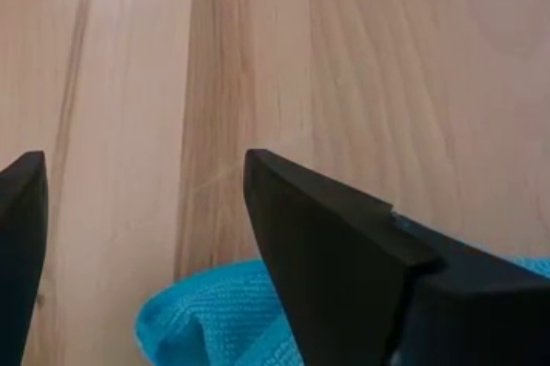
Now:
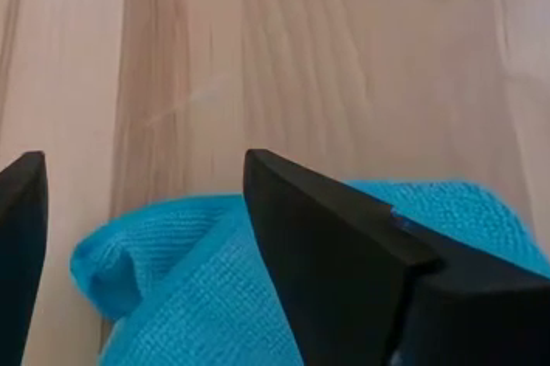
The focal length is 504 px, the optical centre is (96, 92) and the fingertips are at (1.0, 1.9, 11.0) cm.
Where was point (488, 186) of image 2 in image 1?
out of view
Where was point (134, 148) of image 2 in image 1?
[199, 204]
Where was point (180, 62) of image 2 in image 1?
[247, 115]
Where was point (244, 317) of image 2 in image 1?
out of view
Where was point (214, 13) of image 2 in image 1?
[282, 63]
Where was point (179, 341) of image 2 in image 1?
out of view
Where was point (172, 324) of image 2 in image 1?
out of view
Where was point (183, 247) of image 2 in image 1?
[256, 315]
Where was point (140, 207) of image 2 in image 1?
[206, 268]
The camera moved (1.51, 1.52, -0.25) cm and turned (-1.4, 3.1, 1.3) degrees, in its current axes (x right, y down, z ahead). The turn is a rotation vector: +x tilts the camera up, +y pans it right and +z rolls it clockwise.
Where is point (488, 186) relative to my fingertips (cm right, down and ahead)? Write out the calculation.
In image 1: out of view, so can't triangulate
Estimated depth ≈ 19.0 cm
Right of the camera ≈ 15.0 cm
Down from the camera ≈ 3.6 cm
From the fingertips = (right, down, depth) - fingertips = (15.0, 3.6, 19.0) - (1.0, 1.9, 11.0) = (14.0, 1.7, 8.0) cm
Between the fingers? no
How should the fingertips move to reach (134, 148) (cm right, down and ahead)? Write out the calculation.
In image 1: (199, 204)
Lens distortion: small
With the camera's turn undone = (199, 204) rotated by (1.4, -3.1, -1.3) degrees = (173, 188)
Parallax in y = 188 - 148 = 40 px
Pixels from centre = 188 - 92 = 96 px
Depth = (focal length · move down - pixels from centre · move ahead) / parallax = (504 · 1.52 - 96 · (-0.25)) / 40 = (766.08 - (-24)) / 40 = 790.08 / 40 = 19.8 cm
Right of the camera = (x - centre x) · depth / focal length = (134 - 96) · 19.8 / 504 = 1.5 cm
Down from the camera = (y - centre y) · depth / focal length = (148 - 92) · 19.8 / 504 = 2.2 cm
From the fingertips = (right, down, depth) - fingertips = (1.5, 2.2, 19.8) - (1.0, 1.9, 11.0) = (0.5, 0.3, 8.8) cm
Between the fingers? no
